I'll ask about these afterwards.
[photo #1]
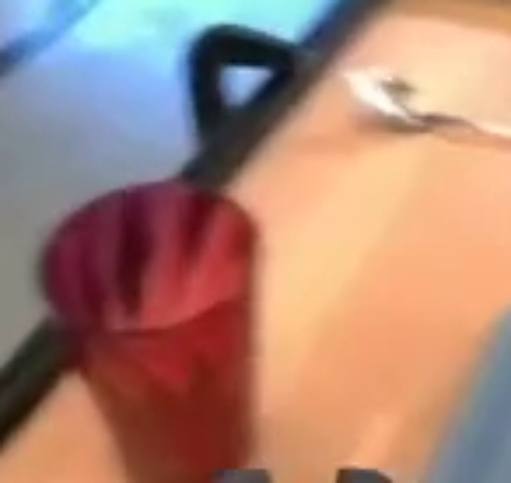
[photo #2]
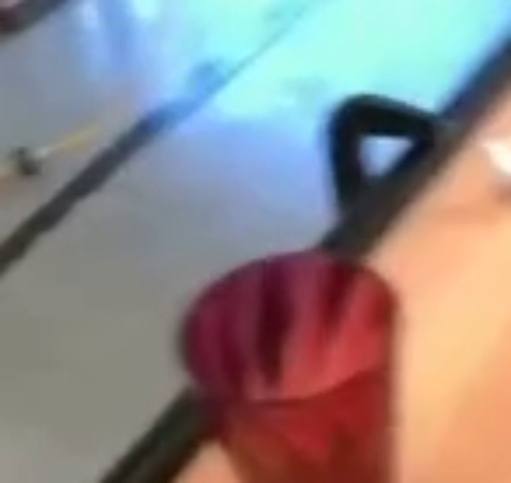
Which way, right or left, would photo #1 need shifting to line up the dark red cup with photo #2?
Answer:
right
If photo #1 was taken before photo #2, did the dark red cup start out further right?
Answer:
no
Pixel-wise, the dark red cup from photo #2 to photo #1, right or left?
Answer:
left
